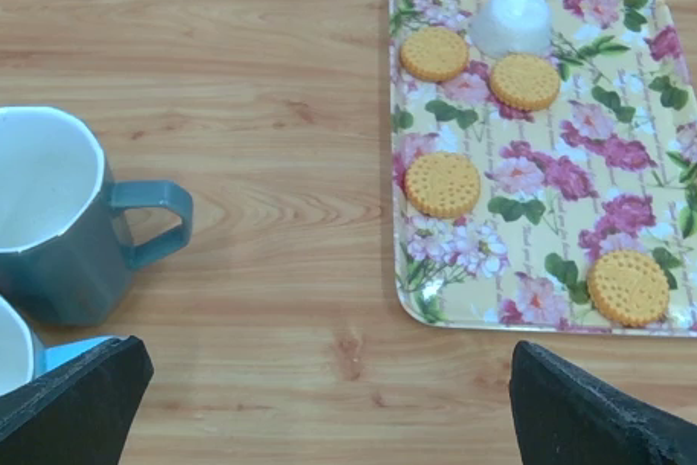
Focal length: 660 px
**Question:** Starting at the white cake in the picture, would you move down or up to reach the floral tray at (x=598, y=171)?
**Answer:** Down

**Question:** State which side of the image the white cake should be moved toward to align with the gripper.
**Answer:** Left

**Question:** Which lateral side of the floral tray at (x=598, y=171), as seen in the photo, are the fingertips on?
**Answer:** Left

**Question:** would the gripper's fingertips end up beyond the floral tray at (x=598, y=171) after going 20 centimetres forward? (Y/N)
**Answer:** N

